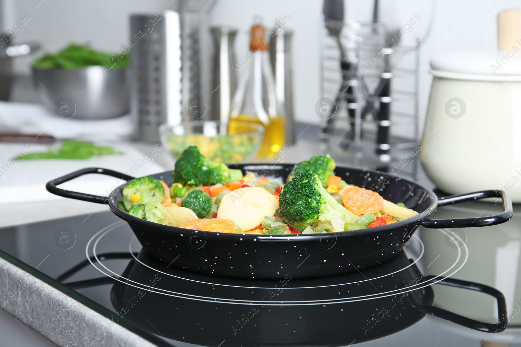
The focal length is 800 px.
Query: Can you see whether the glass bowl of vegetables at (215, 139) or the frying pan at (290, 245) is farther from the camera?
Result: The glass bowl of vegetables is farther.
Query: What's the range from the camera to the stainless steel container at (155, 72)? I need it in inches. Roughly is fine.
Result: Close to 47 inches.
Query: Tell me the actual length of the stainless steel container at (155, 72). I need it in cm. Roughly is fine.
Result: 19 centimetres or so.
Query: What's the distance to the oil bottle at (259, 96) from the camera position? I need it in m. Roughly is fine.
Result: Looks like 1.18 metres.
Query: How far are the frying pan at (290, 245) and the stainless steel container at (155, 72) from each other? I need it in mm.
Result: My estimate is 592 millimetres.
